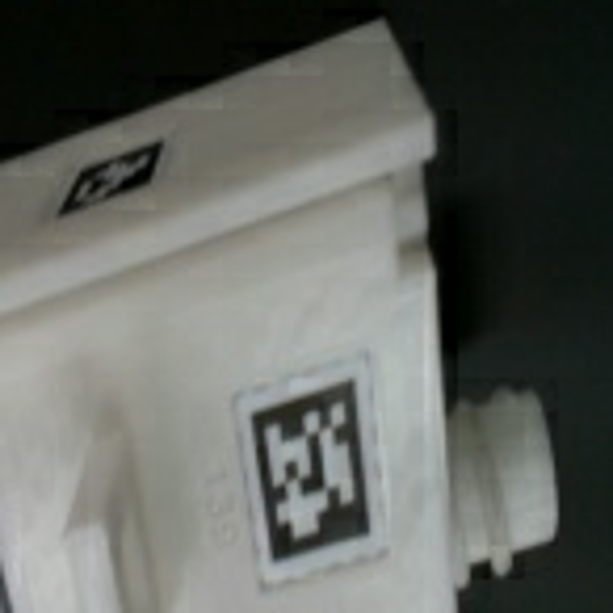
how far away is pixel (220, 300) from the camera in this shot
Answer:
Pixel (220, 300) sits about 119 mm away.
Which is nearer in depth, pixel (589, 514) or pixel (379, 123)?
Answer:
It's pixel (379, 123).
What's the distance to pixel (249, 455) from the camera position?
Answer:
About 126 mm.
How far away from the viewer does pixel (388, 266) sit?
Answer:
119 mm or so.
